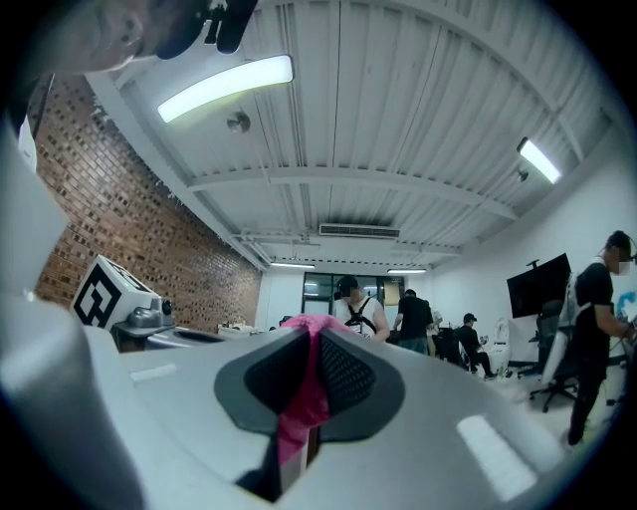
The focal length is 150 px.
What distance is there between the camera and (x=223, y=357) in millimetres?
50

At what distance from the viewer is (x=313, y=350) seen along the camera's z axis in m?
0.099

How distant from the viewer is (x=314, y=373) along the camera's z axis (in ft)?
0.318

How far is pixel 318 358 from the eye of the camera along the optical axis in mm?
98

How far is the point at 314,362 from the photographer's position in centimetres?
9.7

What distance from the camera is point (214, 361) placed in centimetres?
4.7
